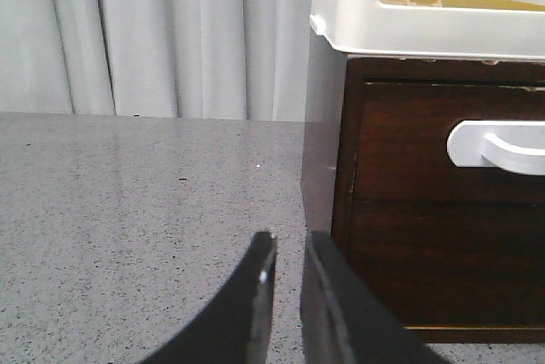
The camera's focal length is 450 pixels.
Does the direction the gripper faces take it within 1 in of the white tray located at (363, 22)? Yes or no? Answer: No
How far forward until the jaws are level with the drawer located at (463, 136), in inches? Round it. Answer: The axial distance from the jaws to the drawer located at (463, 136) is 6 in.
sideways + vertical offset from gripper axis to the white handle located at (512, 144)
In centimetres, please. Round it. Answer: The sideways and vertical offset from the gripper's axis to the white handle located at (512, 144) is 14 cm right and 3 cm down.
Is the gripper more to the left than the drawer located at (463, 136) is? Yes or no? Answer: Yes
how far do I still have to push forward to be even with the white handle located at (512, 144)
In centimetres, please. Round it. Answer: Along the tool axis, the white handle located at (512, 144) sits beyond the tool tip by 15 cm.
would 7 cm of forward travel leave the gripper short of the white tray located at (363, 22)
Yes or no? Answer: Yes
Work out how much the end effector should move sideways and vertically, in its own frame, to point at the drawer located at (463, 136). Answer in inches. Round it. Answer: The in-plane displacement from the gripper axis to the drawer located at (463, 136) amounts to 4 in right and 1 in down.
